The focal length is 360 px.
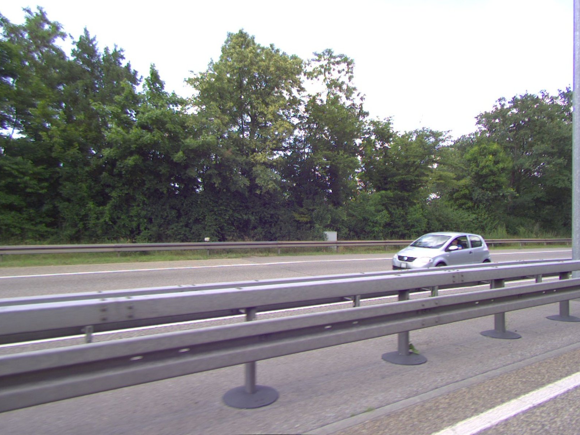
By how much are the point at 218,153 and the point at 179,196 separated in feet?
10.4

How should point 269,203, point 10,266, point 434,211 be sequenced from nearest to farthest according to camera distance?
point 10,266
point 269,203
point 434,211

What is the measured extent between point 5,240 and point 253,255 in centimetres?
1125

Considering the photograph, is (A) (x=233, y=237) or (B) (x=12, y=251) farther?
(A) (x=233, y=237)

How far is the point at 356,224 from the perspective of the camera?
85.5ft

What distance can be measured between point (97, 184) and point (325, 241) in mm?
12384

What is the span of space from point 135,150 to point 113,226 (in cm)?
393

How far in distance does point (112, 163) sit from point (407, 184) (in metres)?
22.4

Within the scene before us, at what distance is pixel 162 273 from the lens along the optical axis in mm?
11861

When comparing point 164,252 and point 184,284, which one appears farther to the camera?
point 164,252

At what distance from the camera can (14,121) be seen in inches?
659

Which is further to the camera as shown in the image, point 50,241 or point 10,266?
point 50,241

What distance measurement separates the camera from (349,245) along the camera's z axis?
23668mm

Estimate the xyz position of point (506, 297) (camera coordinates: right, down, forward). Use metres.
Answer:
(2.87, 1.02, 4.85)

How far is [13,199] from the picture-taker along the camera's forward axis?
15599mm

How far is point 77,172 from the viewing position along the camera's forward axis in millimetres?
16382

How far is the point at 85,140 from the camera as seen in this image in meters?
17.2

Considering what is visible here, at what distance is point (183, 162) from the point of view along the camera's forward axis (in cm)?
1755

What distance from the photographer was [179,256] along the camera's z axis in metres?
16.4

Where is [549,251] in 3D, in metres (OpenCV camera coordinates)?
(18.50, 2.32, 26.23)

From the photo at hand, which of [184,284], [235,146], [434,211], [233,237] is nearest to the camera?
[184,284]

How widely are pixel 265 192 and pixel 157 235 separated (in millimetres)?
6666

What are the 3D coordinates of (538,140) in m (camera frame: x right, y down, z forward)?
(26.18, -7.83, 38.66)
